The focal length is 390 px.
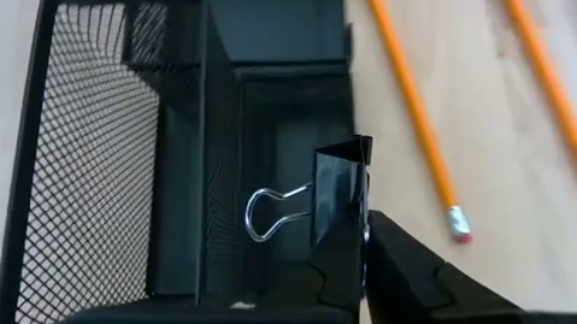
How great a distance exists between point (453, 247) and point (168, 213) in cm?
15.1

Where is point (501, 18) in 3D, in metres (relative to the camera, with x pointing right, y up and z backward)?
(0.129, 0.087, -0.227)

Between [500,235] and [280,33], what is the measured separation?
0.551 ft

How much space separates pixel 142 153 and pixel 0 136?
8.5 centimetres

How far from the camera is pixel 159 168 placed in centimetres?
21.9

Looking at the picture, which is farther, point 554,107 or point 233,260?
point 554,107

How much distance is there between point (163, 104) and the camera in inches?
8.86

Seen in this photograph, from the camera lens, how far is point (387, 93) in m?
0.221

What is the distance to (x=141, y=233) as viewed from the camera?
209 mm

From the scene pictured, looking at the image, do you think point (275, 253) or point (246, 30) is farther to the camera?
point (246, 30)

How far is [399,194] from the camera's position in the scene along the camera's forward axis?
0.676ft

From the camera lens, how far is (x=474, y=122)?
21.2cm

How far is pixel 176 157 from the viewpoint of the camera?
220 mm

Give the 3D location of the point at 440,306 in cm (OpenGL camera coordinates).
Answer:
(2.2, -2.1, -5.6)

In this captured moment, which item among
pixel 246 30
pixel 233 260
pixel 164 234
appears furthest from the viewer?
pixel 246 30

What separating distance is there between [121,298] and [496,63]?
24.2 centimetres

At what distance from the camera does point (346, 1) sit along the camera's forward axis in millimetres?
238

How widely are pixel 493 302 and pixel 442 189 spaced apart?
0.156 metres

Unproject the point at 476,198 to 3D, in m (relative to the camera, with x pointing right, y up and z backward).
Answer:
(0.101, -0.019, -0.202)

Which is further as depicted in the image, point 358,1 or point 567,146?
point 358,1

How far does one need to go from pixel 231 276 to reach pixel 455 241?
0.115 metres

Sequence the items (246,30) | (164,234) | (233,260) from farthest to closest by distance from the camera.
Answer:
(246,30), (164,234), (233,260)

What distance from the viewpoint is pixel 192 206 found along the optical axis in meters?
0.211
